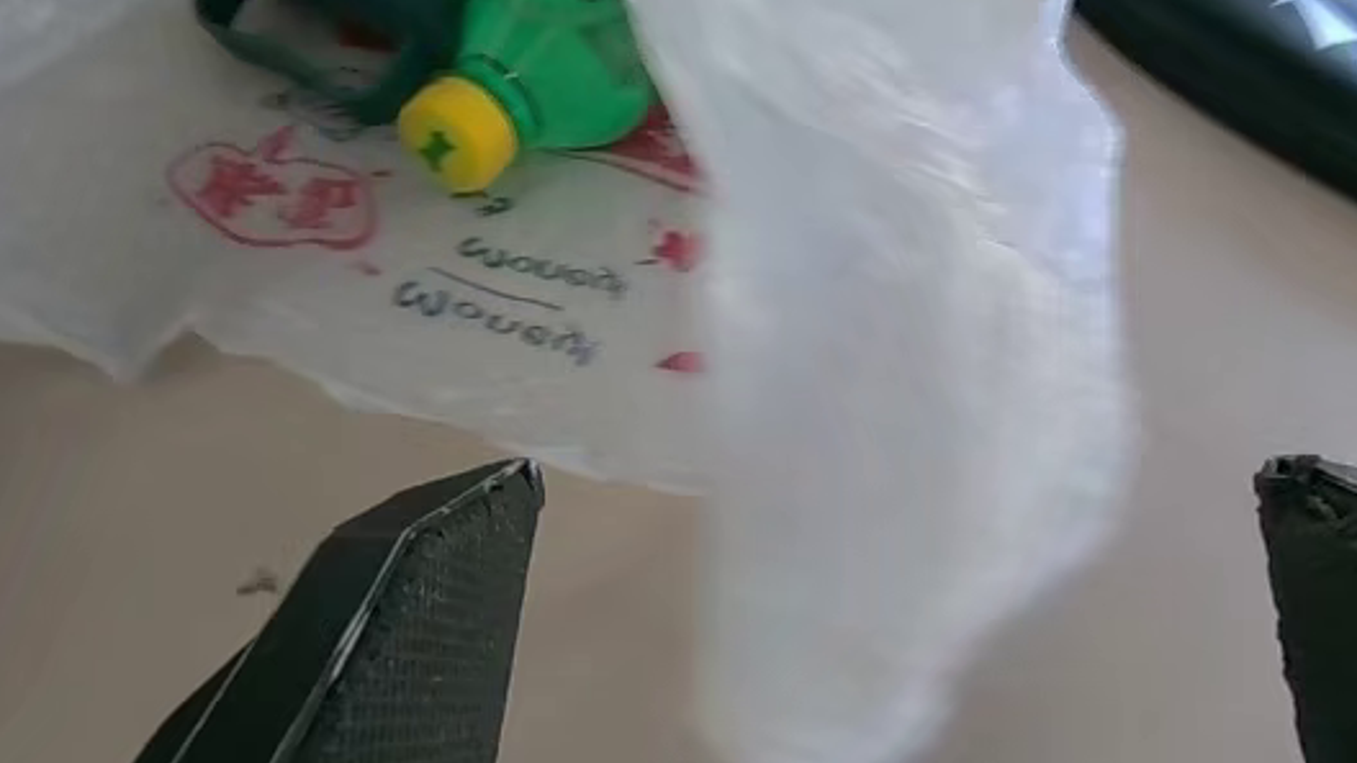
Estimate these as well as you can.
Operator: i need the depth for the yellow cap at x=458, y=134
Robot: 262 mm
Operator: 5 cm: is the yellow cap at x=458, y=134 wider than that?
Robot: No
